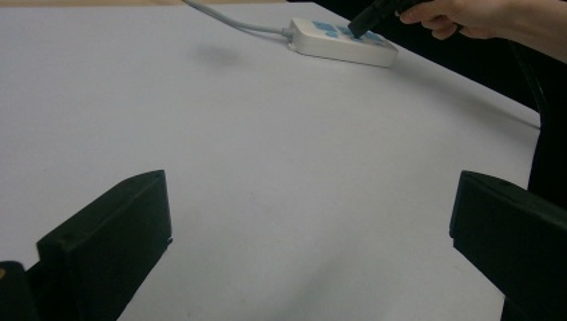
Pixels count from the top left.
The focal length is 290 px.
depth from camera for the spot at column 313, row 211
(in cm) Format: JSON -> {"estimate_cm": 20.7}
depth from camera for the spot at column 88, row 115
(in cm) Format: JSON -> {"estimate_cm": 22.2}
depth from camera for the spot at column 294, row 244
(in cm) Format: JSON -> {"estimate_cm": 18.5}
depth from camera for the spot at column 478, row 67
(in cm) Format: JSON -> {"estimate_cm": 56.8}
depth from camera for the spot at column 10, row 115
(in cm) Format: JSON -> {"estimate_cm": 20.3}
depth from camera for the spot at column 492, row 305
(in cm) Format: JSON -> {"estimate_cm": 18.7}
